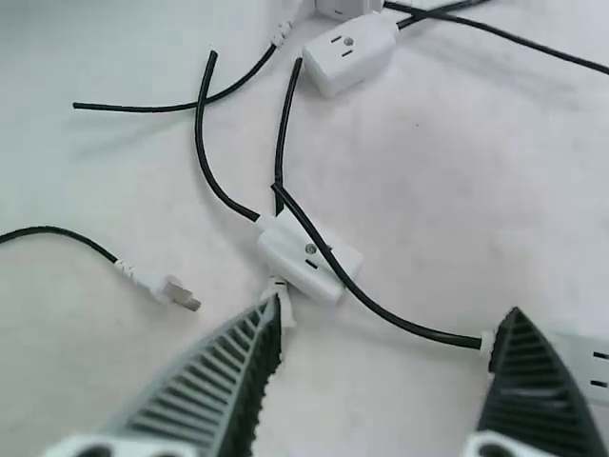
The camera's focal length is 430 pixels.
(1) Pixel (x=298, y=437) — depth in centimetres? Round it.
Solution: 21
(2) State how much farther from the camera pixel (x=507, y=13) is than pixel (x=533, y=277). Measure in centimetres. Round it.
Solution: 5
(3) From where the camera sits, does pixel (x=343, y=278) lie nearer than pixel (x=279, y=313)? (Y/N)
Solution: N
